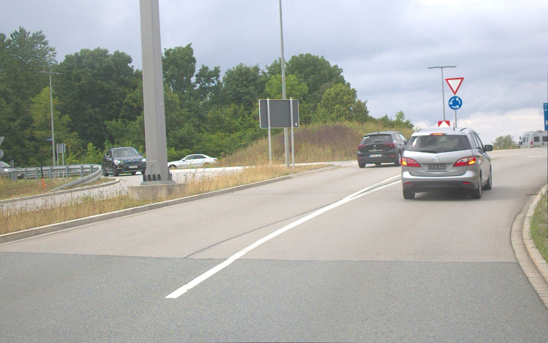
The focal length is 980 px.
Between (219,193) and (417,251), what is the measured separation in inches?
471

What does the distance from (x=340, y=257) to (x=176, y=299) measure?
12.2ft

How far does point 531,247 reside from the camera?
13702mm

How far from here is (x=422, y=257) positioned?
12813mm

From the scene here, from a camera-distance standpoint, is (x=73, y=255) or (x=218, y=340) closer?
(x=218, y=340)

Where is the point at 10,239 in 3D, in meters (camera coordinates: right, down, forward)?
(-3.88, 1.06, 14.53)

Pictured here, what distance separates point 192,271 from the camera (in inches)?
464

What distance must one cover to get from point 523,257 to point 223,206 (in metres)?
9.92

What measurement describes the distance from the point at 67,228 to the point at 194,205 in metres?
5.77

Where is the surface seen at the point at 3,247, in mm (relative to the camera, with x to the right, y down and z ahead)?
(-3902, 1146, 14206)

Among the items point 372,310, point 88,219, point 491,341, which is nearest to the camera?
point 491,341

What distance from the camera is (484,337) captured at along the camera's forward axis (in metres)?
8.01

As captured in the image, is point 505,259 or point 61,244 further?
point 61,244

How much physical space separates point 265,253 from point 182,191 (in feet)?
36.5

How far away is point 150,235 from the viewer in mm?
15893

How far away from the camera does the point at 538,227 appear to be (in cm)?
1564

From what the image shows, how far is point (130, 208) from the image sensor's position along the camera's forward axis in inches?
787

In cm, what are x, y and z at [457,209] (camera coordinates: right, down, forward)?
(382, 85, 2013)

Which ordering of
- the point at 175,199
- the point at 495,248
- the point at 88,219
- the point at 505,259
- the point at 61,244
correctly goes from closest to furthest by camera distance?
the point at 505,259 → the point at 495,248 → the point at 61,244 → the point at 88,219 → the point at 175,199

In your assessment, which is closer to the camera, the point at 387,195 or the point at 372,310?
the point at 372,310

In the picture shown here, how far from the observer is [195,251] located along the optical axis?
13.7 metres

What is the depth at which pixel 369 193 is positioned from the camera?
25244mm

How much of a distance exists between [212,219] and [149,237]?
11.3 ft
